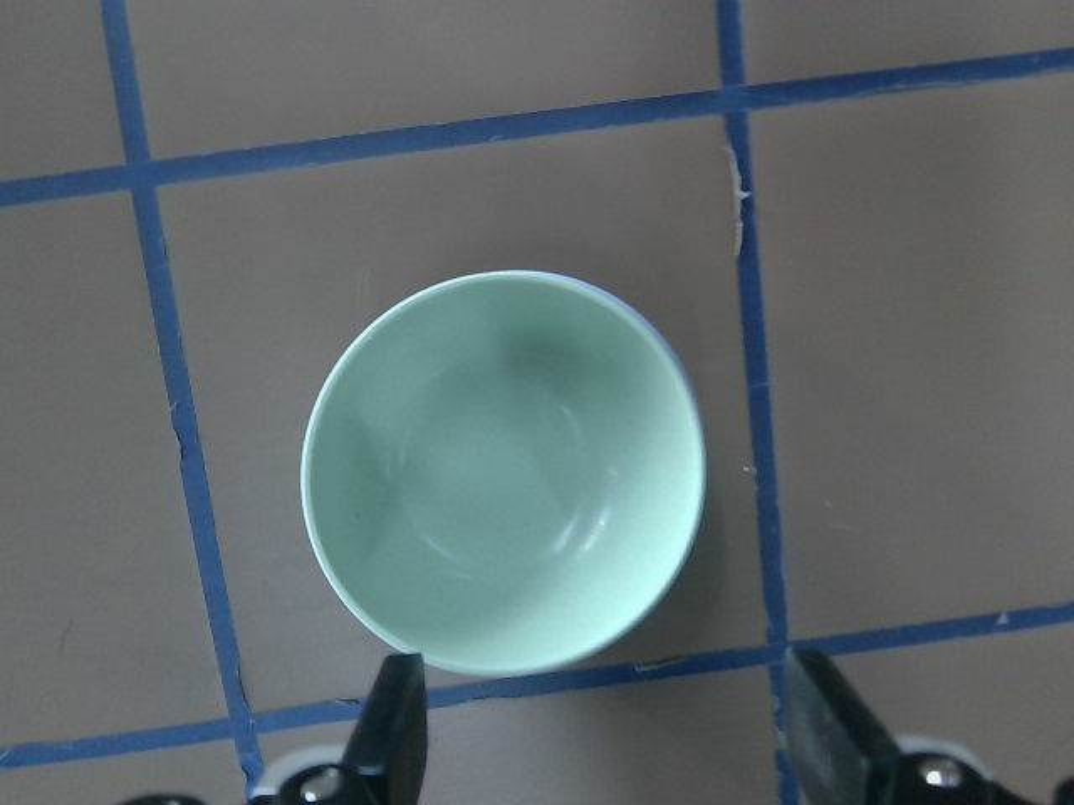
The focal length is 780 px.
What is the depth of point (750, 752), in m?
0.353
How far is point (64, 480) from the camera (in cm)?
32.9
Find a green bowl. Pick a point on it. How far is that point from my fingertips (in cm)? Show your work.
Where the fingertips would meet: at (601, 684), depth ≈ 16.0 cm
Green bowl: at (505, 445), depth ≈ 31.9 cm
Ahead = object depth - fingertip depth = 31.9 - 16.0 = 15.9 cm
Right of the fingertips ≈ -2.7 cm
Down from the fingertips ≈ -4.1 cm
Total distance = sqrt(ahead^2 + right^2 + down^2) = sqrt(15.9^2 + (-2.7)^2 + (-4.1)^2) = 16.6 cm
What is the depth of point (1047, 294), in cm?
32.9
